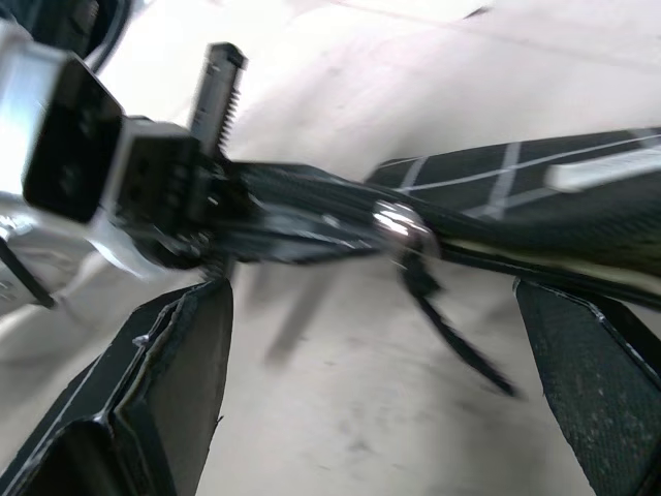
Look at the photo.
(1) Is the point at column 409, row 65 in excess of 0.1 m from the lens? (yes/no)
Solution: Yes.
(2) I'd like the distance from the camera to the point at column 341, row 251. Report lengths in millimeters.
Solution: About 118 mm.
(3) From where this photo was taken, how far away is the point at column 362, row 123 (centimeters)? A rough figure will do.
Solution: That's 24 cm.
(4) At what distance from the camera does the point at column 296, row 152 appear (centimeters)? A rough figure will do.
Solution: 25 cm from the camera.
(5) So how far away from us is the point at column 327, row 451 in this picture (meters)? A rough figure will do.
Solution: Approximately 0.15 m.
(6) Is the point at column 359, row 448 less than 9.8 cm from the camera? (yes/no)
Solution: No.
